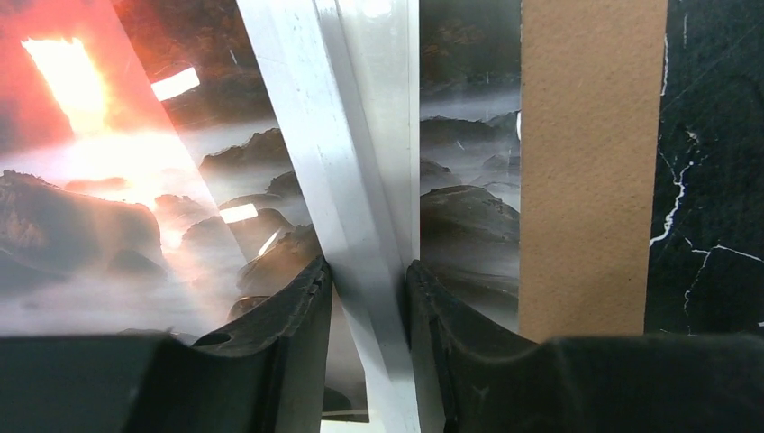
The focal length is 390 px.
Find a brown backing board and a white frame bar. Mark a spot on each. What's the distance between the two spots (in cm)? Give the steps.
Brown backing board: at (593, 40), depth ≈ 11.1 cm
White frame bar: at (295, 31), depth ≈ 10.7 cm
Difference across the image ≈ 8.5 cm
Depth difference = 11.1 - 10.7 = 0.4 cm
Total distance = √(difference across the image² + depth difference²) = √(8.5² + 0.4²) = 8.5 cm
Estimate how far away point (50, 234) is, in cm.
16.2
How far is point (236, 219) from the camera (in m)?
0.150
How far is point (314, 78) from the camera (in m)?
0.111
